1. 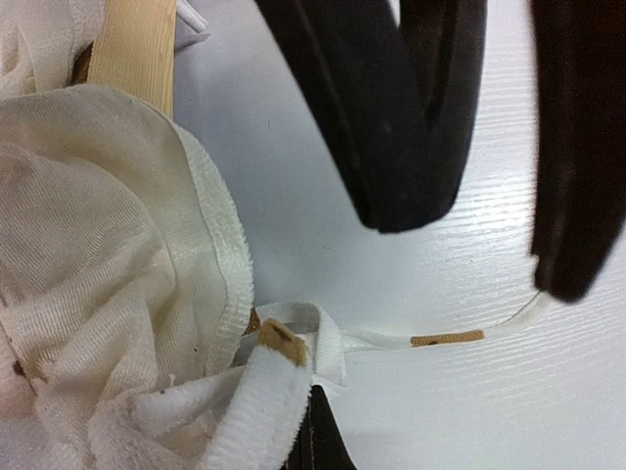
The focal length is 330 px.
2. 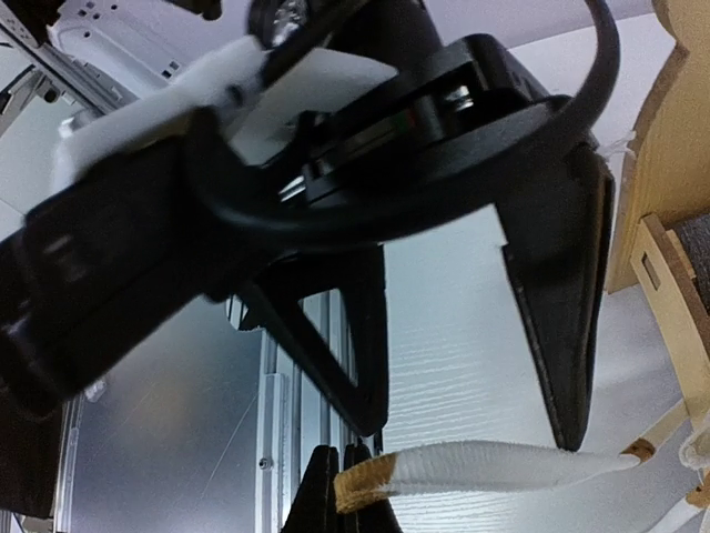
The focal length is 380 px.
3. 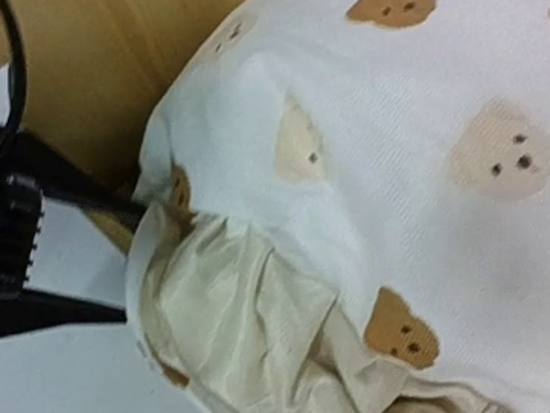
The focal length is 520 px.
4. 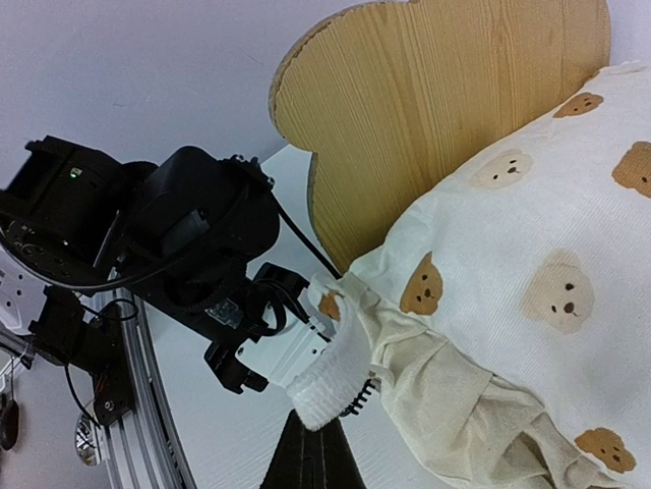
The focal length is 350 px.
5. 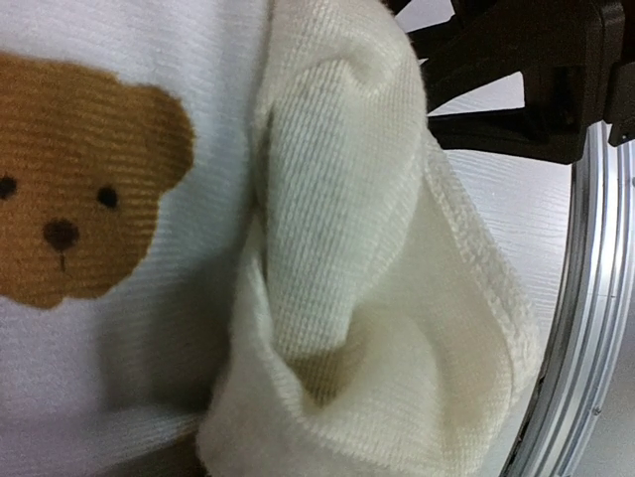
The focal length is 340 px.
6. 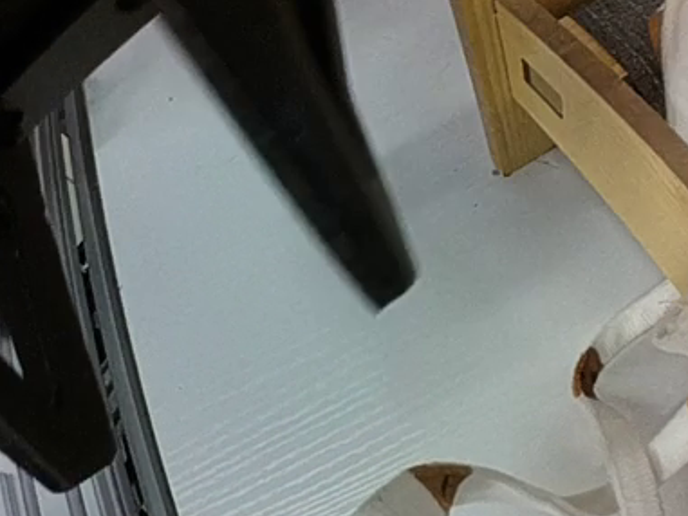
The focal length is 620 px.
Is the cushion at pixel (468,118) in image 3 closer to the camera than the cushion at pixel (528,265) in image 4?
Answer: No
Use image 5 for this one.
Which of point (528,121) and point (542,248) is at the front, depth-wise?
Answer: Point (528,121)
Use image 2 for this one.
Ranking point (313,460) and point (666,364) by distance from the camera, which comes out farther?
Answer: Point (666,364)
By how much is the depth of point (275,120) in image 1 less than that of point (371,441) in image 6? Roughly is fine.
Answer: 0.06 meters
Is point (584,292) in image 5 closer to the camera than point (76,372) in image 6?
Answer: No
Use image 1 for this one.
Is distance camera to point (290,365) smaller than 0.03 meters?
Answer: No
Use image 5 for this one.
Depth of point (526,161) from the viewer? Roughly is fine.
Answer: 0.23 meters
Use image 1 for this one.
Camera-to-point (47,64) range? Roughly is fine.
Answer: 0.07 meters
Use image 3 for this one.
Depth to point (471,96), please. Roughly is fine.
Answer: 0.17 meters
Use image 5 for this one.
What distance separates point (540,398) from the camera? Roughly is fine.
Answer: 0.23 meters
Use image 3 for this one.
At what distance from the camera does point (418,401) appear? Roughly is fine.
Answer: 0.20 meters
